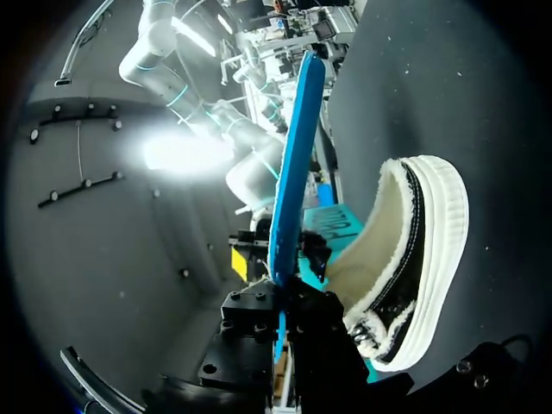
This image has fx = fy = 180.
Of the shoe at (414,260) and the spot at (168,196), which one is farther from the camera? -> spot at (168,196)
